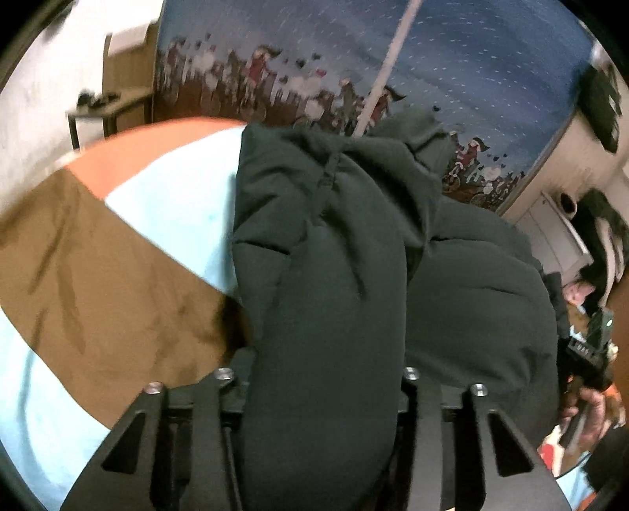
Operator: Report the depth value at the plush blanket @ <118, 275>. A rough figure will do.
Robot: 0.15 m
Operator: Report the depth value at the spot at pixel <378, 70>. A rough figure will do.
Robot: 0.49 m
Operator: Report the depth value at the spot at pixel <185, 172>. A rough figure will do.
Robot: 0.21 m
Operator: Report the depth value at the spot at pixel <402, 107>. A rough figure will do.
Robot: 0.58 m
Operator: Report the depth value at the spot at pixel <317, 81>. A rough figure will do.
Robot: 0.54 m
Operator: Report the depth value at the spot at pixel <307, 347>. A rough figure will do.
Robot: 0.08 m
